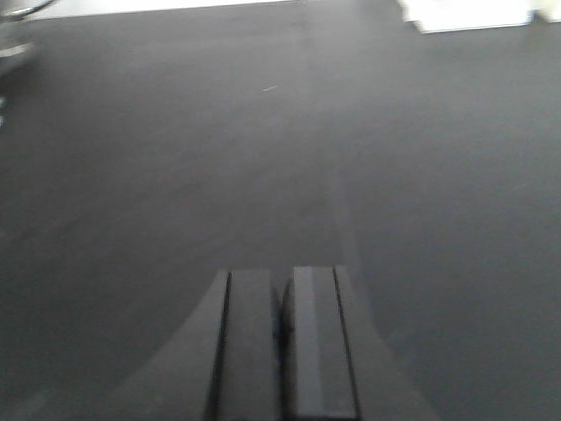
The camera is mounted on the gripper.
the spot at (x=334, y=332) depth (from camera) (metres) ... 0.092
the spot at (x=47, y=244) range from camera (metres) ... 0.358
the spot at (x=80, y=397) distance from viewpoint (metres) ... 0.262
